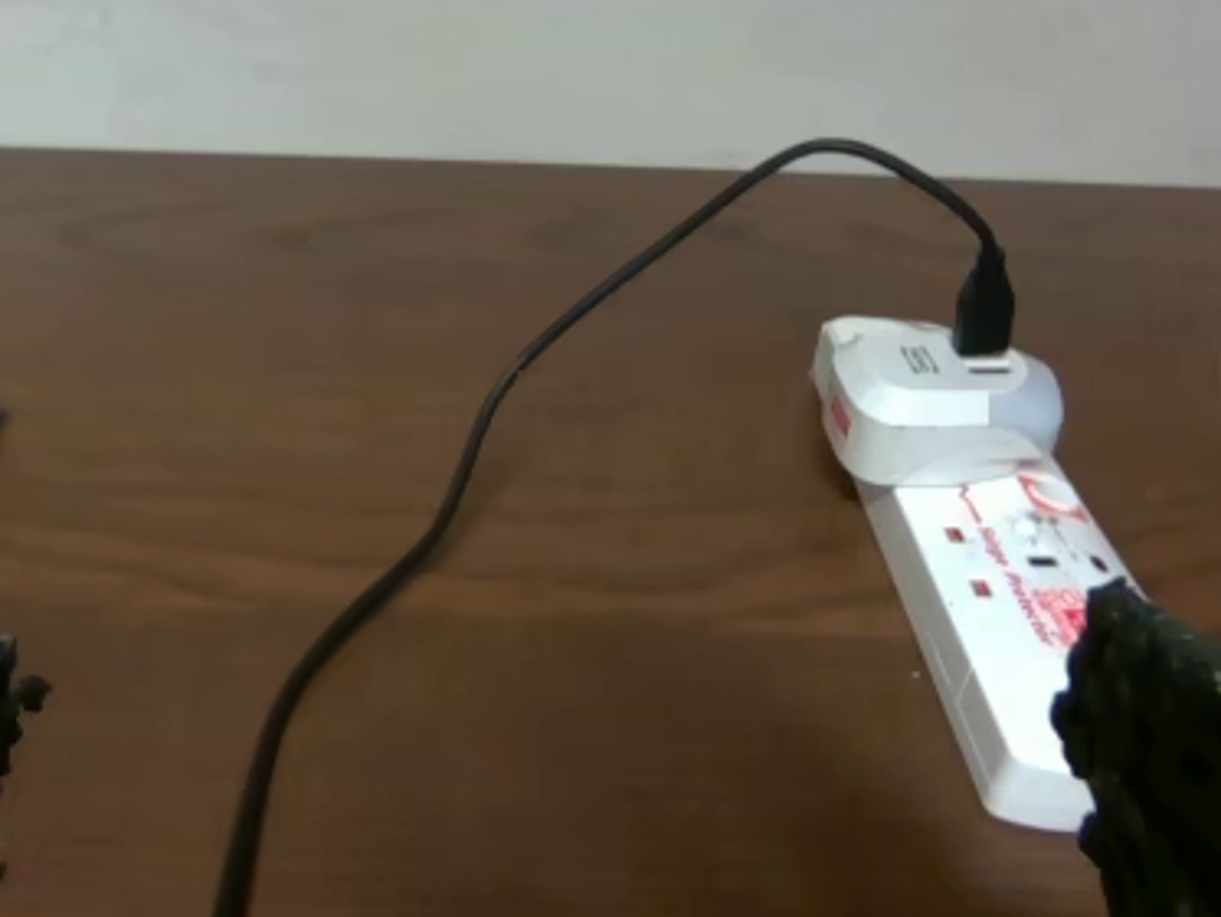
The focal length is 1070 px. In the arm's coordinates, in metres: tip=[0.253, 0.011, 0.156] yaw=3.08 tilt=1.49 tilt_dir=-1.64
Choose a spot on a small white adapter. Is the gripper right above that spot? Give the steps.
Small white adapter: pixel (944, 424)
Where the gripper would land: below the image
Offset right in the image ≈ 0.138 m
Offset up in the image ≈ 0.211 m
Image right, in the arm's axes = (cos(yaw), sin(yaw)) = (cos(3.08), sin(3.08)) = (-0.998, 0.062)
Image up, in the arm's axes = (-sin(yaw), cos(yaw)) = (-0.062, -0.998)
Move = offset right * image right + offset up * image up = 0.138 * (-0.998, 0.062) + 0.211 * (-0.062, -0.998) = (-0.151, -0.202) m
Goal = tip + move = (0.253, 0.011) + (-0.151, -0.202) = (0.102, -0.191) m
Distance to move = sqrt((-0.151)^2 + (-0.202)^2) = 0.252 m
Lined up (within 0.02 m)? 0.252 >= 0.02, so no
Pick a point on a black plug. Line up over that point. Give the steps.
Black plug: pixel (986, 299)
Where the gripper would land: below the image
Offset right in the image ≈ 0.155 m
Offset up in the image ≈ 0.237 m
Image right, in the arm's axes = (cos(yaw), sin(yaw)) = (cos(3.08), sin(3.08)) = (-0.998, 0.062)
Image up, in the arm's axes = (-sin(yaw), cos(yaw)) = (-0.062, -0.998)
Move = offset right * image right + offset up * image up = 0.155 * (-0.998, 0.062) + 0.237 * (-0.062, -0.998) = (-0.169, -0.227) m
Goal = tip + move = (0.253, 0.011) + (-0.169, -0.227) = (0.084, -0.216) m
Distance to move = sqrt((-0.169)^2 + (-0.227)^2) = 0.283 m
Already lined up (within 0.02 m)? 0.283 >= 0.02, so no
